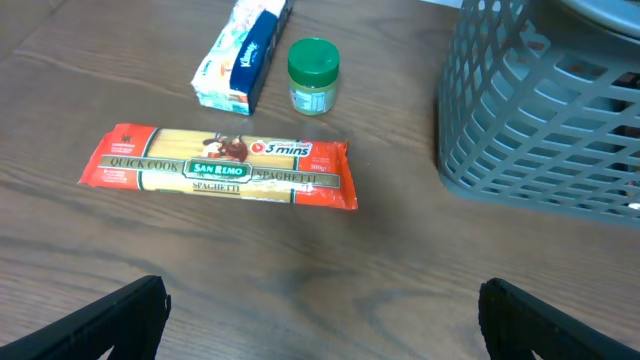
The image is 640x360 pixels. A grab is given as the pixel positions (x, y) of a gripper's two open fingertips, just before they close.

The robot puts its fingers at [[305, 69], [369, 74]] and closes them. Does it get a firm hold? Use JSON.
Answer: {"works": false, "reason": "finger_hits_object"}

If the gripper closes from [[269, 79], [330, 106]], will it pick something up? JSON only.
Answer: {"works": false, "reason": "slips"}

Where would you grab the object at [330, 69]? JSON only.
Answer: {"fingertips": [[280, 70], [345, 74]]}

